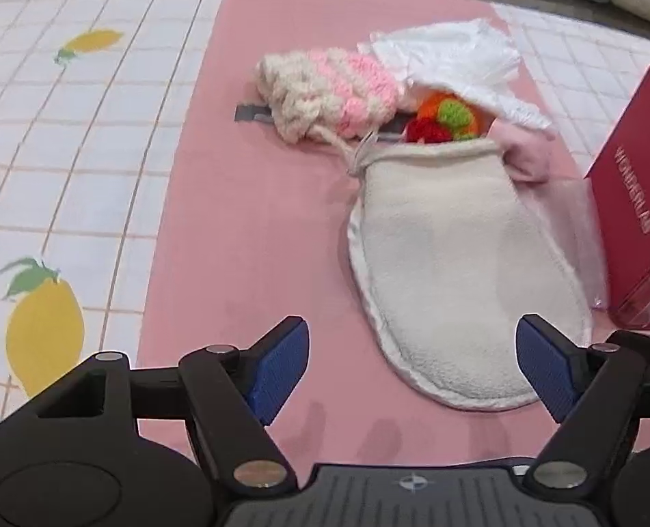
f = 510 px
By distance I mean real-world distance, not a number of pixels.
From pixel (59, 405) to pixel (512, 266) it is 9.7 inches.
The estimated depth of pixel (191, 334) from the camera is 9.6 inches.
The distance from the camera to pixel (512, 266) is 10.8 inches.
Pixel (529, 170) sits 12.1 inches from the camera.
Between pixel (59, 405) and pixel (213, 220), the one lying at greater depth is pixel (213, 220).
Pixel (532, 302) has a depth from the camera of 10.4 inches.
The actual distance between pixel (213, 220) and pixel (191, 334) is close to 2.8 inches.
